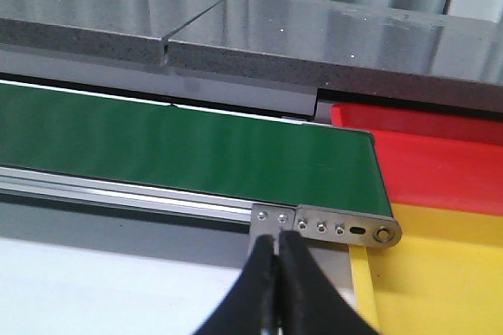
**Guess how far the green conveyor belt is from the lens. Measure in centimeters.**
38.5

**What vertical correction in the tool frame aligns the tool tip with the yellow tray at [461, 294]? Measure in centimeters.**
down 16.4

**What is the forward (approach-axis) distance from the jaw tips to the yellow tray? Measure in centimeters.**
19.2

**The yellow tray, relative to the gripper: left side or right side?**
right

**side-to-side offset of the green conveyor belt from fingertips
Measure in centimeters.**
left 19.8

